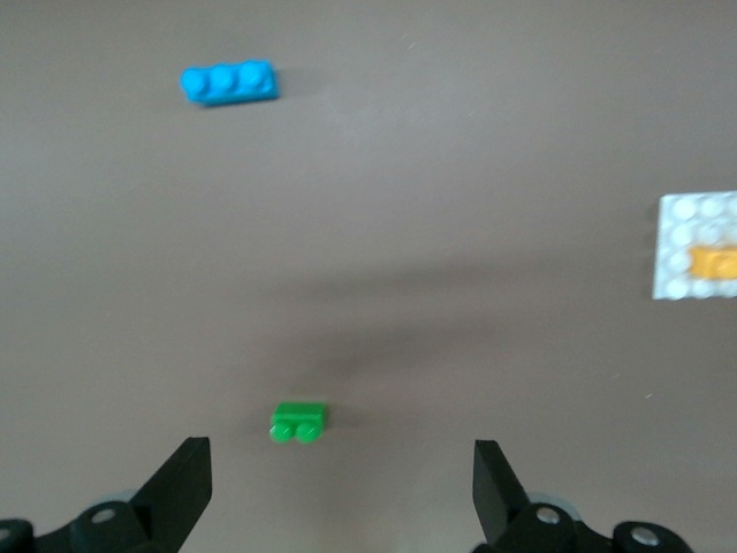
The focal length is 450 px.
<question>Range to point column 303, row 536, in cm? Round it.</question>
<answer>66 cm</answer>
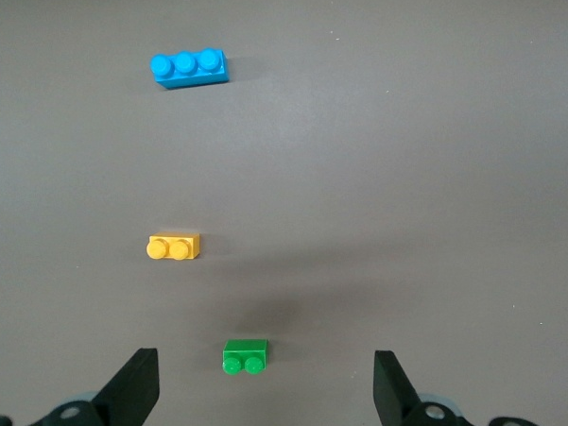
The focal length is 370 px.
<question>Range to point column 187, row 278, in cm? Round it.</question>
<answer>56 cm</answer>
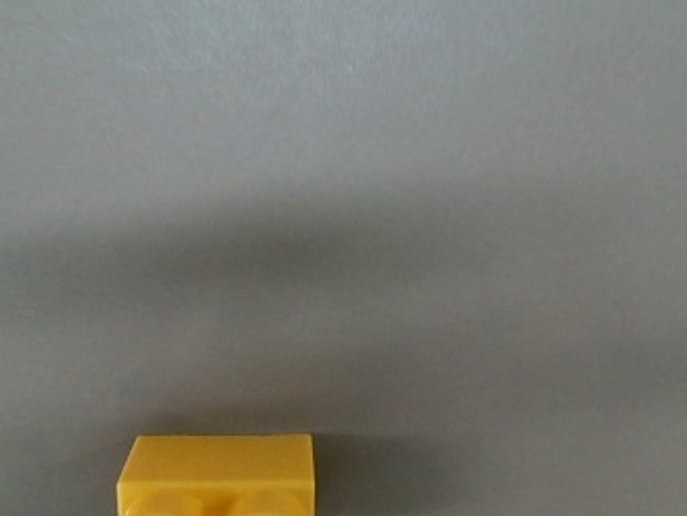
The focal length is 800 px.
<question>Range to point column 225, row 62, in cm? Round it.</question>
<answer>26 cm</answer>
